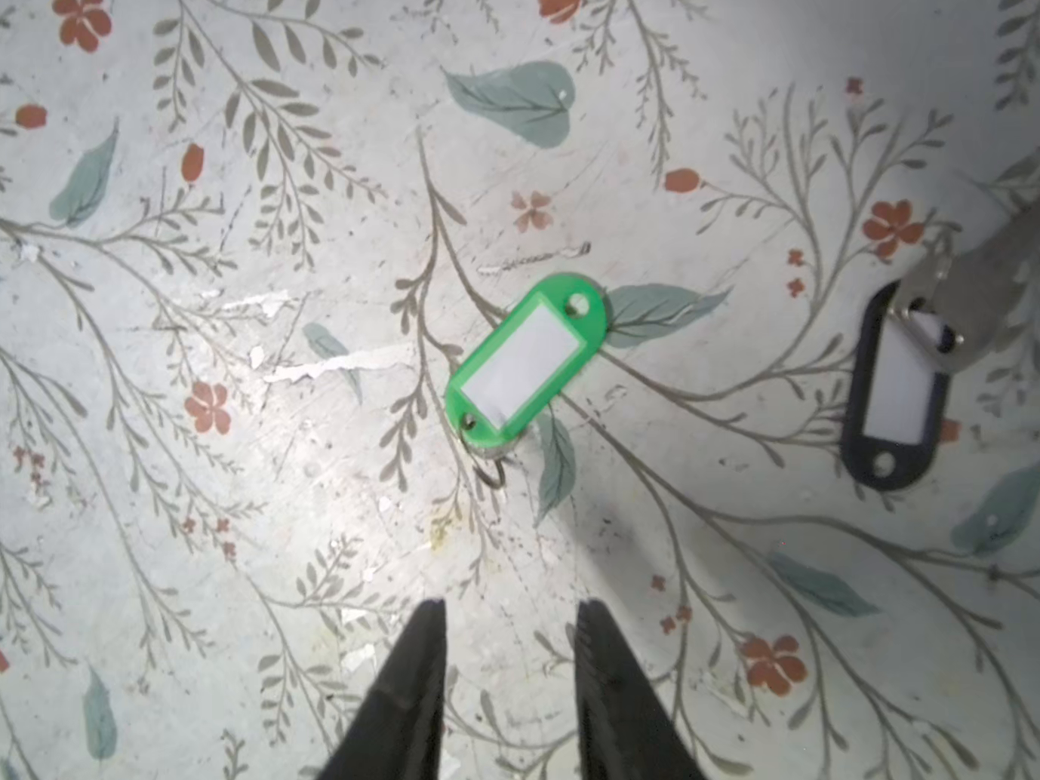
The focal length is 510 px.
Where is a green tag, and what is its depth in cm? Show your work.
Position in the image: (540, 346)
Opposite edges: (460, 433), (595, 286)
Size in the image = sqrt((595 - 460)^2 + (433 - 286)^2) = 200 px
Physical size: about 5.0 cm
Distance from the camera = focal length * physical size / size in the image = 510 * 5.0 / 200 = 12.8 cm
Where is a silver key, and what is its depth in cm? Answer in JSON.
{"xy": [968, 290], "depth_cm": 11.8}
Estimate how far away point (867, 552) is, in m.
0.13
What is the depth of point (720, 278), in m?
0.13
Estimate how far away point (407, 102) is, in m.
0.13
